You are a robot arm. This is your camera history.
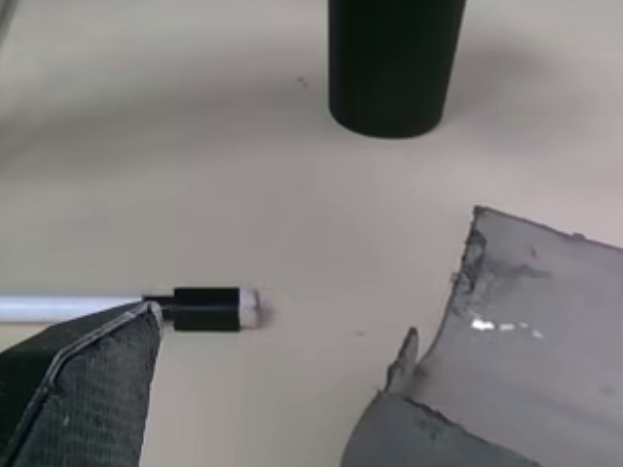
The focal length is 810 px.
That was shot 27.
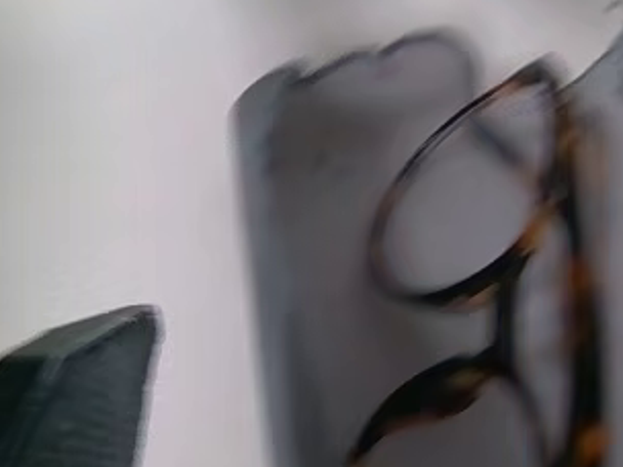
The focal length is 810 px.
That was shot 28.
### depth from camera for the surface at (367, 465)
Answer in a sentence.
In camera coordinates, the surface at (367, 465) has a depth of 154 millimeters.

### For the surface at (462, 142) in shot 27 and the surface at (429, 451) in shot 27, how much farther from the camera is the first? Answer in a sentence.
Relative to the surface at (429, 451) in shot 27, the surface at (462, 142) in shot 27 is further back by 197 millimeters.

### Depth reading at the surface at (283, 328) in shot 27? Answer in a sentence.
The z-distance from the camera to the surface at (283, 328) in shot 27 is 288 millimeters.

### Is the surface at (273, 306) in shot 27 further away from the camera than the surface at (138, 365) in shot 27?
Yes

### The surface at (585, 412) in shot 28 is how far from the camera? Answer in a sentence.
The surface at (585, 412) in shot 28 appears at a camera distance of 154 millimeters.

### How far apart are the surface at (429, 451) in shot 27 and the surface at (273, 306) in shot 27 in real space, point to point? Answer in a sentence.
Between the surface at (429, 451) in shot 27 and the surface at (273, 306) in shot 27, the distance is 105 millimeters.

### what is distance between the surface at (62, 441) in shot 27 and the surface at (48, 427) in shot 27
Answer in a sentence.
The surface at (62, 441) in shot 27 and the surface at (48, 427) in shot 27 sit about 3 millimeters from each other.

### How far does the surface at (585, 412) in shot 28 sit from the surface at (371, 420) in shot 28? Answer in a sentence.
Measured point to point, the surface at (371, 420) in shot 28 and the surface at (585, 412) in shot 28 are 42 millimeters apart.

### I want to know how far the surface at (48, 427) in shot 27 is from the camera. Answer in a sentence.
Relative to the camera, the surface at (48, 427) in shot 27 sits at a depth of 69 millimeters.

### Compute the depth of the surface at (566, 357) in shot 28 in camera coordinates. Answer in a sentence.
The distance between the lens and the surface at (566, 357) in shot 28 is 162 millimeters.

